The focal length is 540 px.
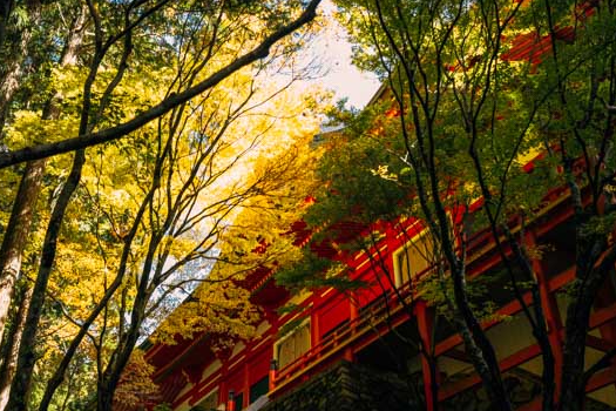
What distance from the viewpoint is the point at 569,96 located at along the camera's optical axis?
594 cm

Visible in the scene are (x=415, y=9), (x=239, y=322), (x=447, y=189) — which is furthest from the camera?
(x=239, y=322)

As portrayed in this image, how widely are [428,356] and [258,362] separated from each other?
8.02 meters

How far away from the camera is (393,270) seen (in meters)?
13.3

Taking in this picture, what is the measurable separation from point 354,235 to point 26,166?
708 centimetres

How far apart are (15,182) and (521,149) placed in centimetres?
1041

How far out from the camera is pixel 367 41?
7688mm

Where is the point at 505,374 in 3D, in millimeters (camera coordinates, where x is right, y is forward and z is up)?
(3625, 10723, -3137)

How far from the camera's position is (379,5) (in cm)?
592

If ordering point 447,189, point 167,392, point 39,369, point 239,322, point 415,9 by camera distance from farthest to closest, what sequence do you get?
point 167,392, point 39,369, point 239,322, point 447,189, point 415,9

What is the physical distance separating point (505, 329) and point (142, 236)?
7651mm

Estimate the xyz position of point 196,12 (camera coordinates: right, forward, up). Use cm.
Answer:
(-159, 757, 274)

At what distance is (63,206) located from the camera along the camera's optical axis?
4839mm

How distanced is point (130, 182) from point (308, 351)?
6.80m

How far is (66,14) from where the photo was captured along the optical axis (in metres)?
10.9

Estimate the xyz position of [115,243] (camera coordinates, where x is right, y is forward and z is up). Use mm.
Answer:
(-4088, 11177, -812)

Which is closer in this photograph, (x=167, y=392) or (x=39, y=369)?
(x=39, y=369)

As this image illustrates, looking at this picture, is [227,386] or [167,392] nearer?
[227,386]

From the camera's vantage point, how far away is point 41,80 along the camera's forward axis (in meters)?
11.9

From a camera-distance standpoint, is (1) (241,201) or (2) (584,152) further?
(1) (241,201)

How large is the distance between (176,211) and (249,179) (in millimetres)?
2424

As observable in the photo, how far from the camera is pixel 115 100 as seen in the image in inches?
345

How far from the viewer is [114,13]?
8427 millimetres
